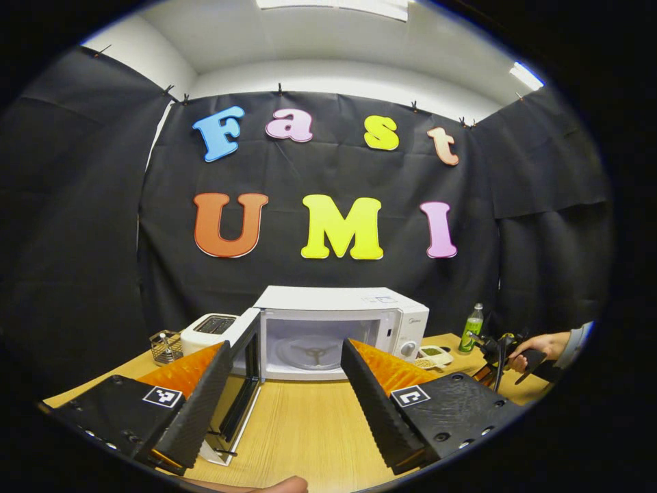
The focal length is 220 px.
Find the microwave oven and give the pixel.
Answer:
(336, 329)

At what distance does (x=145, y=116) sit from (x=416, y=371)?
1.22 meters

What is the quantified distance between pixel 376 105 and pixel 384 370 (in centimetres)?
126.9

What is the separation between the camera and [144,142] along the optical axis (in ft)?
1.95

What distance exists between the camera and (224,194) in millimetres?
791

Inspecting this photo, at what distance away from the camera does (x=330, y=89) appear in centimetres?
91.5

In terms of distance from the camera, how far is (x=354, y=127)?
90.5 centimetres

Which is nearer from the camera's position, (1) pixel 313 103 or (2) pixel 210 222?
(2) pixel 210 222

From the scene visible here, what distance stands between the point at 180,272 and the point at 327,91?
125.0 cm

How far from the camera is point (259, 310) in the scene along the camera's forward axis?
41.2 cm

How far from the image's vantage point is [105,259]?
1.577 feet

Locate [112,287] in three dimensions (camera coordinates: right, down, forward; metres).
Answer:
(-0.794, 0.174, 0.503)

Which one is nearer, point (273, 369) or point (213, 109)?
point (273, 369)

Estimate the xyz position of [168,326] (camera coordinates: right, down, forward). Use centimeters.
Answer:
(-67.2, 39.8, 69.3)

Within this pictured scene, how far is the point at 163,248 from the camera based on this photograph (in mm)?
690

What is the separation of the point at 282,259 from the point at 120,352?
846 mm

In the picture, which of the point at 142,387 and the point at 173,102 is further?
the point at 173,102

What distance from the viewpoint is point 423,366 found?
1.710 ft
